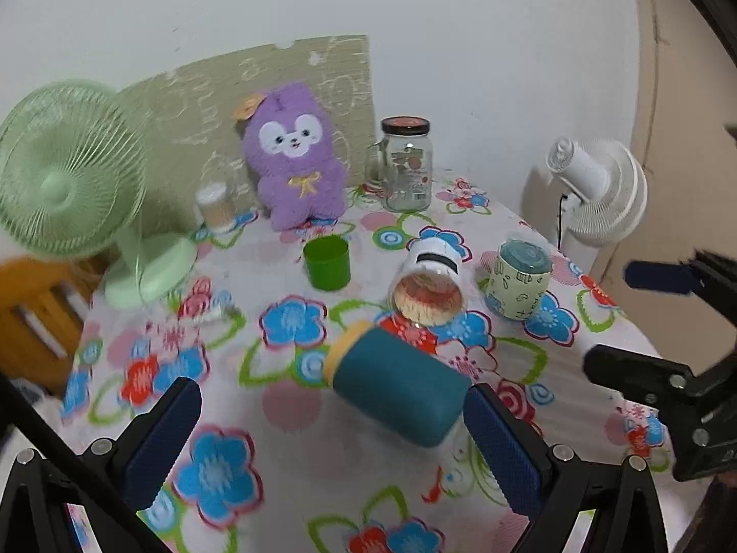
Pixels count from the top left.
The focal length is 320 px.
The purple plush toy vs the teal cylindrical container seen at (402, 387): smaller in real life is the teal cylindrical container.
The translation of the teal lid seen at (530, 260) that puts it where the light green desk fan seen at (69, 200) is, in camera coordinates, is 0.474 meters left, 0.066 meters up and 0.026 meters back.
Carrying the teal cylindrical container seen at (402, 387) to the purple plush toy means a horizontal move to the left in the frame.
